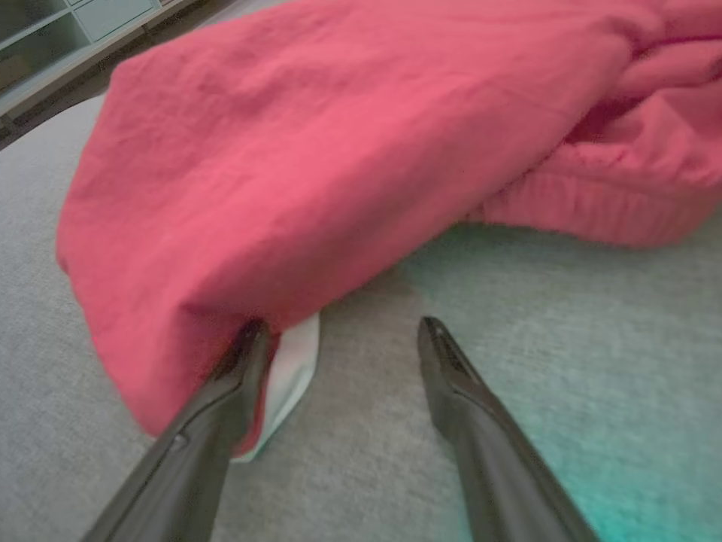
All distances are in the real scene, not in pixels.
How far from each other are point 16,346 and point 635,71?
0.232 m

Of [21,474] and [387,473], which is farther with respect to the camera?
[21,474]

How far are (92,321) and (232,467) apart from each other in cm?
5.7

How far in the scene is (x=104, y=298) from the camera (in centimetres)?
10.0

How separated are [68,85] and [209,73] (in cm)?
241.8

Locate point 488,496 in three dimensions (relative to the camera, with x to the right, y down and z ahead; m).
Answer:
(0.022, 0.038, 0.060)

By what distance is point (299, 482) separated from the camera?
86mm

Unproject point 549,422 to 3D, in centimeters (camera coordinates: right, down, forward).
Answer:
(4.2, 3.4, 8.3)

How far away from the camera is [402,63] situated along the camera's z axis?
4.12 inches

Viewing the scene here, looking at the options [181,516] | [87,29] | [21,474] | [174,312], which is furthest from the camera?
[87,29]

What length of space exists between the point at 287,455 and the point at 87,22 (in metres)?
2.246

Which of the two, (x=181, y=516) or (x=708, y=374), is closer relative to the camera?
(x=181, y=516)

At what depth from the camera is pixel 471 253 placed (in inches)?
4.67

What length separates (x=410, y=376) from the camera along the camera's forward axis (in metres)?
0.096

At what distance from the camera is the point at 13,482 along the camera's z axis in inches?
4.09

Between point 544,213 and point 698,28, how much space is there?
0.066 meters

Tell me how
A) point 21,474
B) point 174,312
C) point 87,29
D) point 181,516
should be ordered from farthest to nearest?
point 87,29 > point 21,474 > point 174,312 > point 181,516

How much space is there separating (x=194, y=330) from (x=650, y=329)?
0.109 metres

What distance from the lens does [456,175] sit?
9.2 centimetres

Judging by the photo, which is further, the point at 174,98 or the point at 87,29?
the point at 87,29

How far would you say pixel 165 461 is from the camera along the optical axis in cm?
6.2

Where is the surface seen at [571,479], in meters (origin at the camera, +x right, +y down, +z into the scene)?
(0.044, 0.043, 0.075)

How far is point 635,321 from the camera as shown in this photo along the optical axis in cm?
9.4
